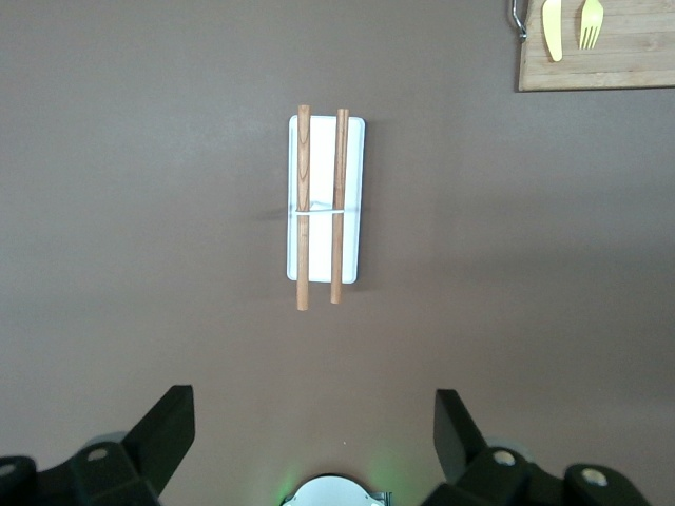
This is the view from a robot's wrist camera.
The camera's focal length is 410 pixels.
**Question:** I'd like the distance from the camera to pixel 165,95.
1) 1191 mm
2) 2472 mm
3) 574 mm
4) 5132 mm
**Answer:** 3

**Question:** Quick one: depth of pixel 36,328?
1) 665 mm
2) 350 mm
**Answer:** 1

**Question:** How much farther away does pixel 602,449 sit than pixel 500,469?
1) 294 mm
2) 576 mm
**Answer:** 2

